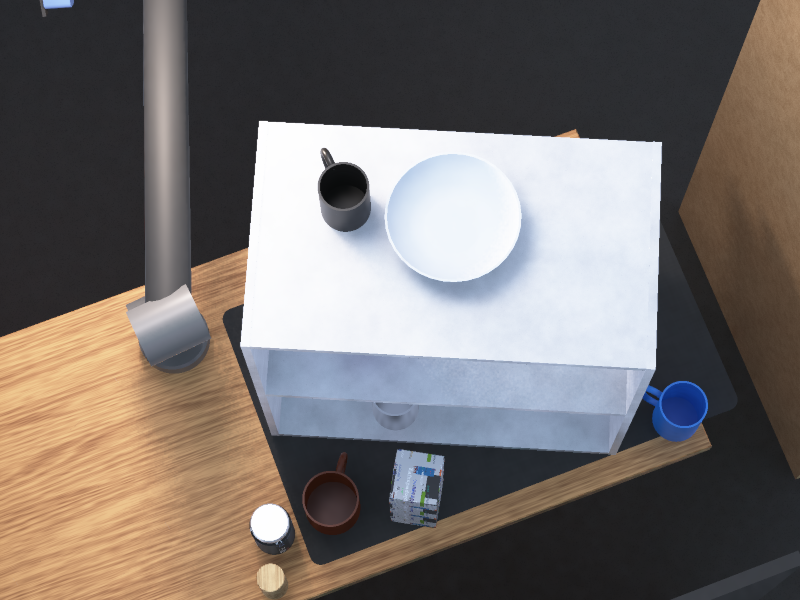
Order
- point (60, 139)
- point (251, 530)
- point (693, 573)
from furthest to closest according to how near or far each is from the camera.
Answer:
1. point (60, 139)
2. point (693, 573)
3. point (251, 530)

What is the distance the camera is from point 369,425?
3.099 metres

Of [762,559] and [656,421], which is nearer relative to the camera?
[656,421]

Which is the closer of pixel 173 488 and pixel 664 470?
pixel 173 488

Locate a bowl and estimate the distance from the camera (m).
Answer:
(453, 216), 2.617 m

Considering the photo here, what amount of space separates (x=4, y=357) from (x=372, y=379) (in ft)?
2.136

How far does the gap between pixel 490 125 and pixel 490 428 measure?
3.605 ft

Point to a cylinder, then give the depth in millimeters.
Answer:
(272,581), 2962 millimeters

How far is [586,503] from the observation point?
3843mm

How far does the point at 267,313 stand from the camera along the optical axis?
2.589m

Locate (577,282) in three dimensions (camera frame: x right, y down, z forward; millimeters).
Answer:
(227, -22, 2596)

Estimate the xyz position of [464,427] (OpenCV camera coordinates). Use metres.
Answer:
(0.098, 0.194, 3.096)

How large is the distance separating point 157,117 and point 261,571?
0.678 m

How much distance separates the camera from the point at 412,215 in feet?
8.572

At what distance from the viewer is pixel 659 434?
122.07 inches

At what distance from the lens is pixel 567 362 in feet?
8.423

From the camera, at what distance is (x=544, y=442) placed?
308.9 cm

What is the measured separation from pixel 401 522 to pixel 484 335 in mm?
578

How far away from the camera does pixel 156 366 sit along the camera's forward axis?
311.4 centimetres
